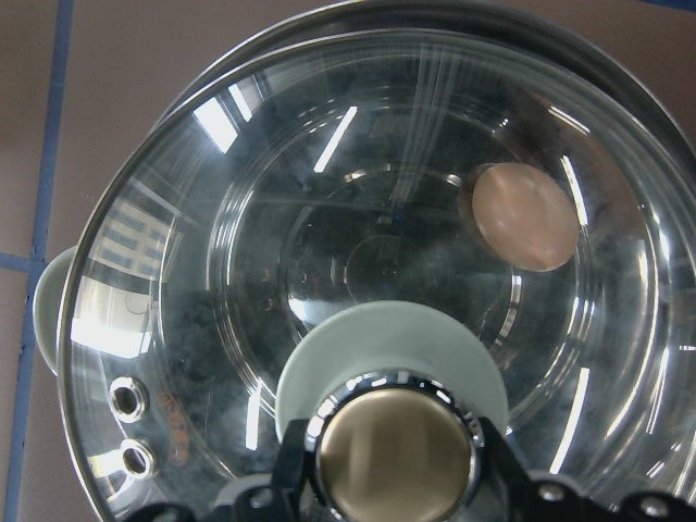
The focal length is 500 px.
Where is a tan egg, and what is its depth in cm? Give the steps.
Position in the image: (525, 218)
Edge pixels: (482, 174), (568, 260)
Size in pixels = sqrt((568 - 482)**2 + (260 - 174)**2) = 122 px
Actual size ~ 5.8 cm
Depth = focal length * actual size / size in pixels = 500 * 5.8 / 122 = 23.8 cm
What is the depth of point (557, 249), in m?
0.236
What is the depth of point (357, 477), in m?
0.131
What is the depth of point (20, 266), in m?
0.338
